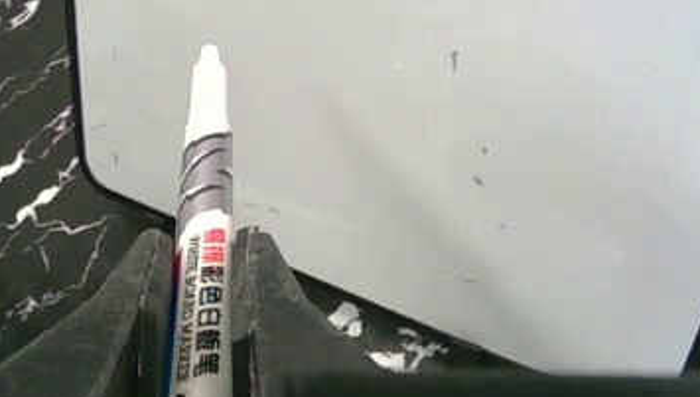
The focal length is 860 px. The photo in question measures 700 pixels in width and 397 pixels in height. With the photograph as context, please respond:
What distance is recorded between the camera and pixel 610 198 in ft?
1.010

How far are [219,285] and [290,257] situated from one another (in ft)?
0.861

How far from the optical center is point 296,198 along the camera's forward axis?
375mm

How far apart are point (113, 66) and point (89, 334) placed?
0.316 meters

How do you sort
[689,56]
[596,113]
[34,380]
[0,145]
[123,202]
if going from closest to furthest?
[34,380] < [689,56] < [596,113] < [123,202] < [0,145]

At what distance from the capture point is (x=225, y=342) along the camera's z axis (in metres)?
0.122

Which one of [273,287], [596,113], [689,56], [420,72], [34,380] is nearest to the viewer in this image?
[34,380]

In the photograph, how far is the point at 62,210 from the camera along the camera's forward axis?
0.463m

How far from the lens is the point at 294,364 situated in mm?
88

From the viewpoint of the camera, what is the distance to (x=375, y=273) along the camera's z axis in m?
0.375

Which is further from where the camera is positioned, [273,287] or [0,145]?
[0,145]

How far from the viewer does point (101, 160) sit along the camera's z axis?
0.427 m

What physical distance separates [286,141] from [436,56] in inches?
3.19

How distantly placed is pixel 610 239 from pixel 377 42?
109 mm

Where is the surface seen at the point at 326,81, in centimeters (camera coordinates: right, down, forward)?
(-1.0, -4.6, 33.8)

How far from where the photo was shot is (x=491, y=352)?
369 millimetres

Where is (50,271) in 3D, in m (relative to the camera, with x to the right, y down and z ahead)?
(-0.162, 0.039, 0.448)

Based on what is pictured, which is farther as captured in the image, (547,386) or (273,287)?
(273,287)

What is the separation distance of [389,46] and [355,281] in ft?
0.370

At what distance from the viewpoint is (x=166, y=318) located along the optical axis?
0.392 ft

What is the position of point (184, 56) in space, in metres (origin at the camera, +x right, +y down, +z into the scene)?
(-0.073, -0.062, 0.366)

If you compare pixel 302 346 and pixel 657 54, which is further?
pixel 657 54

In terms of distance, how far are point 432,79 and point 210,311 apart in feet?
0.674
